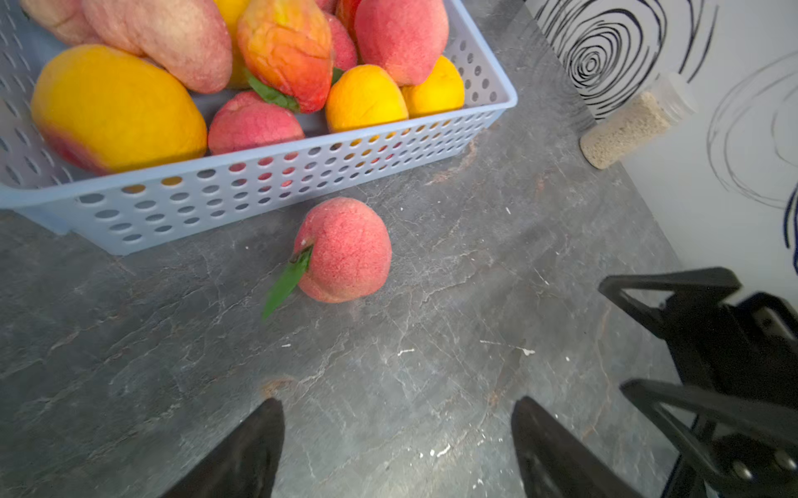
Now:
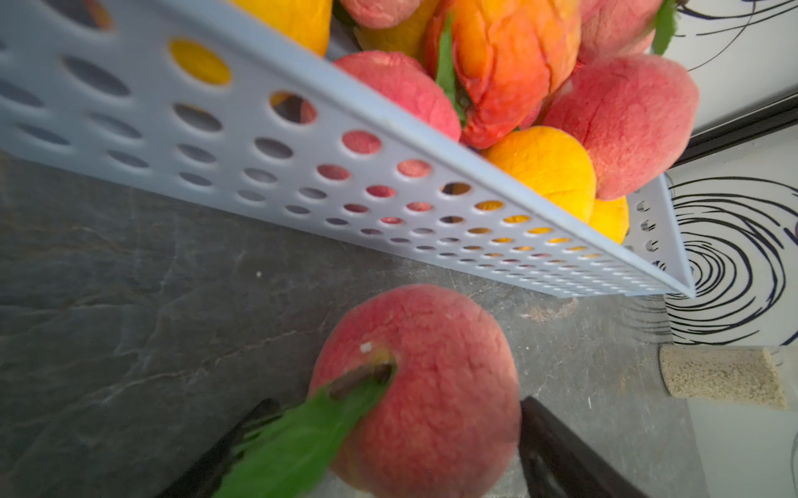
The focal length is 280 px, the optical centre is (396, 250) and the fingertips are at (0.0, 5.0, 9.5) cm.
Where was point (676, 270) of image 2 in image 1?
[502, 93]
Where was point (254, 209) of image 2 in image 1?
[224, 219]
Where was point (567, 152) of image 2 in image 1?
[363, 81]
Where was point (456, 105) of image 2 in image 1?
[287, 99]
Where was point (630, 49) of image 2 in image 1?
out of view
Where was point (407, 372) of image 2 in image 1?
[316, 239]
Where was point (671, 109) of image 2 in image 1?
[408, 12]
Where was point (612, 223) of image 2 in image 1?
[442, 90]
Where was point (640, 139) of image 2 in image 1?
[404, 40]
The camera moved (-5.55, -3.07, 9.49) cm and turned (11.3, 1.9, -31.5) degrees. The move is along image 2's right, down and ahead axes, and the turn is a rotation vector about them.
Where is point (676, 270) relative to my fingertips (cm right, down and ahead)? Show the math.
In image 1: (502, 93)
Lens distortion: small
With the camera's turn undone = (502, 93) rotated by (-11.3, -1.9, 31.5) degrees = (533, 226)
Disparity in x = 533 − 676 = -143 px
Pixels from centre = 533 − 396 = 137 px
Depth = (focal length × move right − pixels from centre × move ahead) ÷ disparity = (280 × (-5.55) − 137 × 9.49) ÷ (-143) = (-1554 − 1300.13) ÷ (-143) = -2854.13 ÷ (-143) = 20.0 cm
Right of the camera ≈ 20.1 cm
Down from the camera ≈ 1.3 cm
Offset = (right, down, depth) − fingertips = (20.1, 1.3, 20.0) − (0.0, 5.0, 9.5) = (20.1, -3.7, 10.5) cm
Would the fingertips close on that exact spot? no
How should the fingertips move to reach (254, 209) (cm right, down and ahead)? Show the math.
In image 1: (224, 219)
Lens distortion: small
With the camera's turn undone = (224, 219) rotated by (-11.3, -1.9, 31.5) degrees = (244, 185)
Disparity in y = 185 − 209 = -24 px
Pixels from centre = 185 − 250 = -65 px
Depth = (focal length × move down − pixels from centre × move ahead) ÷ disparity = (280 × (-3.07) − (-65) × 9.49) ÷ (-24) = (-859.6 − (-616.85)) ÷ (-24) = -242.75 ÷ (-24) = 10.1 cm
Right of the camera = (x − centre x) × depth ÷ focal length = (254 − 396) × 10.1 ÷ 280 = -5.1 cm
Down from the camera = (y − centre y) × depth ÷ focal length = (209 − 250) × 10.1 ÷ 280 = -1.5 cm
Offset = (right, down, depth) − fingertips = (-5.1, -1.5, 10.1) − (0.0, 5.0, 9.5) = (-5.1, -6.5, 0.6) cm
Would the fingertips close on that exact spot? no
